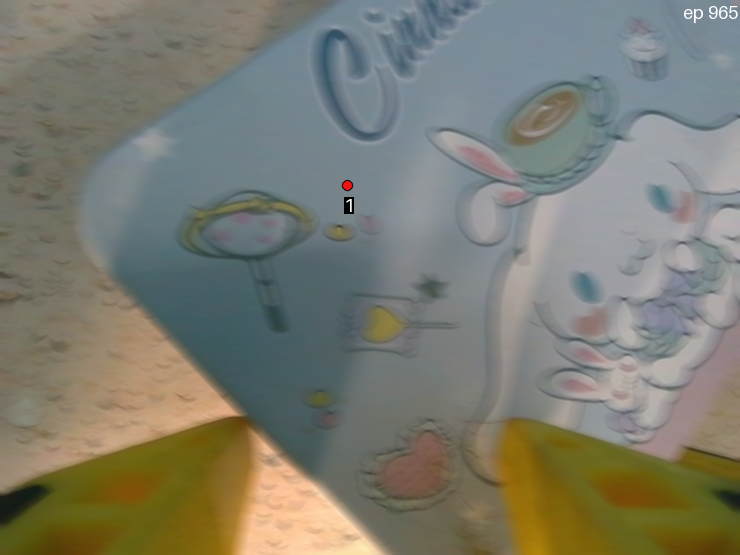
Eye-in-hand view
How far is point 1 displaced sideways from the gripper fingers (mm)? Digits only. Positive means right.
-6

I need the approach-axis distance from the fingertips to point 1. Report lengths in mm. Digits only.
17

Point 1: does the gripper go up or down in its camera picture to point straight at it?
up

